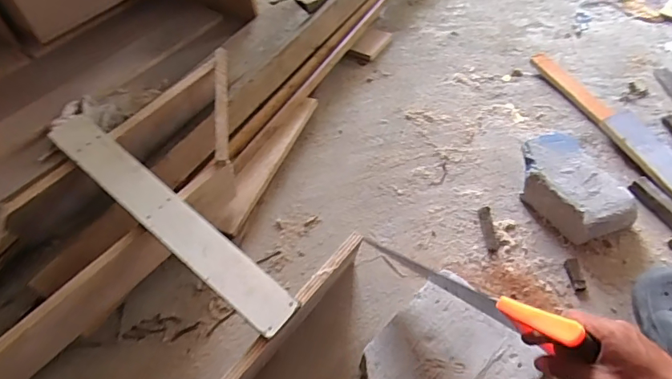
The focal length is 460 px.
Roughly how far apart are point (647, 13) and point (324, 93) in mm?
1002

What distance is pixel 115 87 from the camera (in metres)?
1.112

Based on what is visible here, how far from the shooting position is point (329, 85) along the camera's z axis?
1091 millimetres

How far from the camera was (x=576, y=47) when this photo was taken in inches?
46.26

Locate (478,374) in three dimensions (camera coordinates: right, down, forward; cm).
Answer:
(19.5, 25.3, 62.9)

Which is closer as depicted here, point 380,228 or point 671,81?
point 380,228

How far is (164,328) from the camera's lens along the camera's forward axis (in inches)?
30.77

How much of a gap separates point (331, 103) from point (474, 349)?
63.6 cm

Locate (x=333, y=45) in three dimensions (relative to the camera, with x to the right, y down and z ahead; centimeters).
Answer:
(-0.7, -36.2, 115.5)

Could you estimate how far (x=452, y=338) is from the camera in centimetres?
66.6

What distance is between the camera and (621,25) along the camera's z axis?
124.6cm

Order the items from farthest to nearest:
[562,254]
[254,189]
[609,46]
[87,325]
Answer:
[609,46], [254,189], [562,254], [87,325]

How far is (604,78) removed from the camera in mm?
1104

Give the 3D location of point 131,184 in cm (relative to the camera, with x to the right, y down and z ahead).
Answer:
(-32.8, -0.8, 73.5)

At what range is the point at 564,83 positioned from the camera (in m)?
1.082

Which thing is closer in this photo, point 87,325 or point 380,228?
point 87,325

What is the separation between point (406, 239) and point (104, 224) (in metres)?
0.511

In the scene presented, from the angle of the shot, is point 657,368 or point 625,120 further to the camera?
point 625,120

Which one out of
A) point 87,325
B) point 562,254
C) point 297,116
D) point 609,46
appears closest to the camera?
point 87,325

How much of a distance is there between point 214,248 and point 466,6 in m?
1.038

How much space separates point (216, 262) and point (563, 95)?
2.828 feet

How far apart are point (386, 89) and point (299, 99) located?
0.222 m

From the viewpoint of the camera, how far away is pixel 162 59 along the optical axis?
45.93 inches
